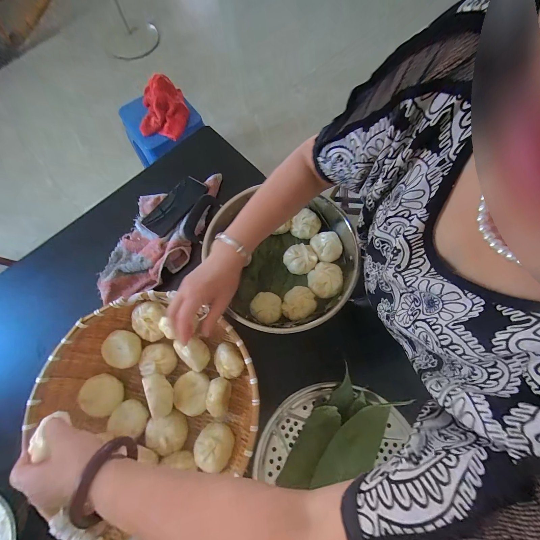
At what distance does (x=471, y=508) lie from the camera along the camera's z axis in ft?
0.452

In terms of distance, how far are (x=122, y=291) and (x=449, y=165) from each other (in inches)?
23.62

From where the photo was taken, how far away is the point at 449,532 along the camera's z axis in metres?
0.139

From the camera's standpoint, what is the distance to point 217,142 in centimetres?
71.5

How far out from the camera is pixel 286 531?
0.197 meters

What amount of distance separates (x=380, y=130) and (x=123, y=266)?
1.748 ft

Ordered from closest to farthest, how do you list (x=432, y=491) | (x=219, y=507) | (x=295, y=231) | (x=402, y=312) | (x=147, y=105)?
(x=432, y=491)
(x=219, y=507)
(x=402, y=312)
(x=295, y=231)
(x=147, y=105)

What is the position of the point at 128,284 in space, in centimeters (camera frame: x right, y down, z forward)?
(-31.5, 3.2, 55.5)

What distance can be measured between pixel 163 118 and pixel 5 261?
1091 mm

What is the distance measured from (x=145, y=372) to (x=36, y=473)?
0.206 m

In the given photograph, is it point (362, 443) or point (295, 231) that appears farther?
point (295, 231)

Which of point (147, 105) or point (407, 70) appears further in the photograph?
point (147, 105)

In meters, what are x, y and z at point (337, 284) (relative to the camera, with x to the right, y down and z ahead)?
(0.139, 0.030, 0.517)

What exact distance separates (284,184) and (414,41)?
0.699 feet

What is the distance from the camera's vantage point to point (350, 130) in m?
0.295

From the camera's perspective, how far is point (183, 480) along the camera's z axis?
0.788 ft

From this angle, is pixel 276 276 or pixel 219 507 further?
pixel 276 276

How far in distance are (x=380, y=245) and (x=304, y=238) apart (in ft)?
0.869

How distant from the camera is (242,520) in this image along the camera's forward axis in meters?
0.207

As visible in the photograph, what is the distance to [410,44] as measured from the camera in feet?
0.705

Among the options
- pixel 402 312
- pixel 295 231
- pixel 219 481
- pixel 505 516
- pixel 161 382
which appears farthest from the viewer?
pixel 295 231

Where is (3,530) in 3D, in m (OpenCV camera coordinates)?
(-0.463, 0.452, 0.435)

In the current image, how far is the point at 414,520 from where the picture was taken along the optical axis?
0.151 m
